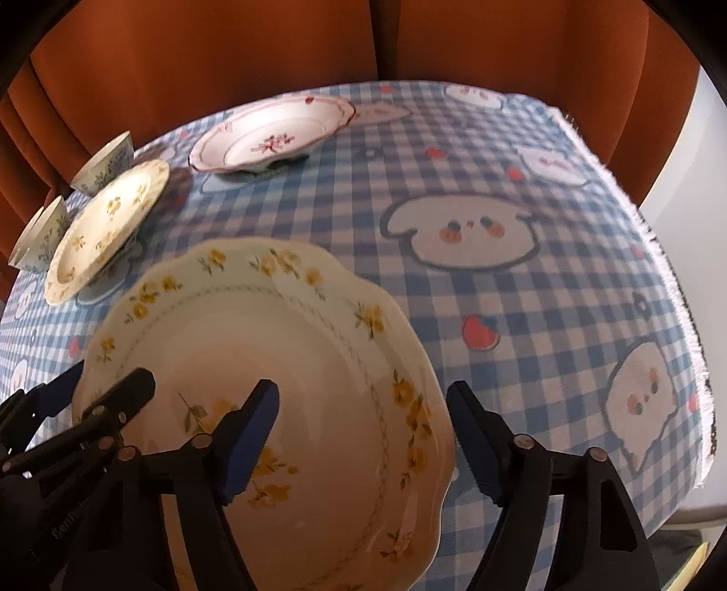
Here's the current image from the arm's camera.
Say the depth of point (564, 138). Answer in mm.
259 millimeters, roughly.

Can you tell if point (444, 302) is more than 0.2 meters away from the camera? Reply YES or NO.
NO

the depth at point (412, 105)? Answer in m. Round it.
It's about 0.29 meters away.

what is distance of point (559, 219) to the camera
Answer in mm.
Close to 184 millimeters.

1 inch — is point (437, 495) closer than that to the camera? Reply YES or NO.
NO

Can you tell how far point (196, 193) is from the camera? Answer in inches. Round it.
That's 9 inches.

